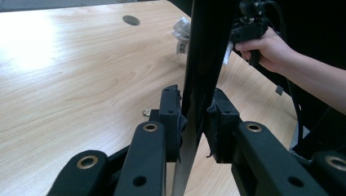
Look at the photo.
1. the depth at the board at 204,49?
2.9 inches.
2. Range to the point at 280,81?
23.3 inches.
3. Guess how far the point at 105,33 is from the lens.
16.5 inches.
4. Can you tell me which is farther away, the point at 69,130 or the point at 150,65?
The point at 150,65.
